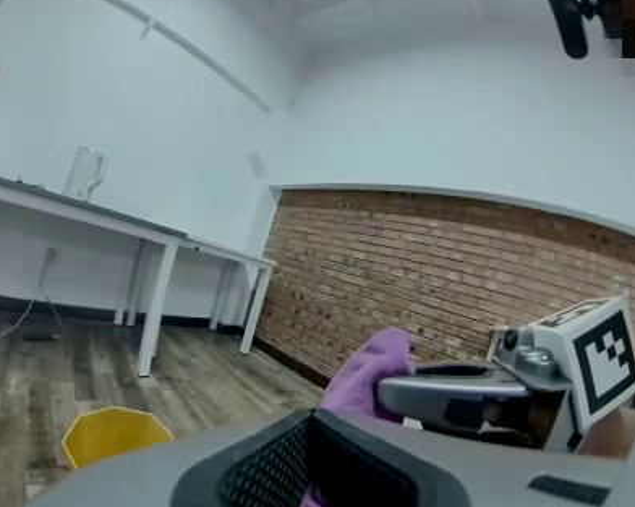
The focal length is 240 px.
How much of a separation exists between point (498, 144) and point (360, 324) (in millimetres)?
1398

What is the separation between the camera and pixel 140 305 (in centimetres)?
151.8

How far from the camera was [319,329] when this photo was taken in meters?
1.68

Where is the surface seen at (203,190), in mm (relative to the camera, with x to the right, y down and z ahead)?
(-882, -513, 1808)

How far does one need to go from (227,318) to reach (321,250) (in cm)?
105.9

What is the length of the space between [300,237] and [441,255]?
1.09 meters

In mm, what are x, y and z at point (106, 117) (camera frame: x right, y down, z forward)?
(-1297, -912, 1170)

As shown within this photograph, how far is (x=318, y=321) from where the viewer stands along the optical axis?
5.613 ft

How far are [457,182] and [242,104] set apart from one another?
1.78 m

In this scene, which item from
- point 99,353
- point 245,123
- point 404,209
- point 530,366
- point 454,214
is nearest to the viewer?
point 530,366

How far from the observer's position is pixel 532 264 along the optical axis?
108.5 centimetres

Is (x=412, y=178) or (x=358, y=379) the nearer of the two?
(x=358, y=379)

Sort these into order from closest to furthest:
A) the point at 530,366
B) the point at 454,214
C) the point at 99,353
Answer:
the point at 530,366 → the point at 99,353 → the point at 454,214

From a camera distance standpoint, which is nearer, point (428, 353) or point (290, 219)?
point (428, 353)

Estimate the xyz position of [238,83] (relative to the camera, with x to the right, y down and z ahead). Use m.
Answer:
(-0.642, -1.464, 1.859)

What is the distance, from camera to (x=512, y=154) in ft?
3.87

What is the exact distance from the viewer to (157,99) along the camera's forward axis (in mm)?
1407

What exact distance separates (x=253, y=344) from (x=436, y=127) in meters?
2.17

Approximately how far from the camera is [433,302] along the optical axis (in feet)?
4.35

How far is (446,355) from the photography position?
119.3 centimetres

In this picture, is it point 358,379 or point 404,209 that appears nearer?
point 358,379

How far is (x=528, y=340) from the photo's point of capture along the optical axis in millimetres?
153

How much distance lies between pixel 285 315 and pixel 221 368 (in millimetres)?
675
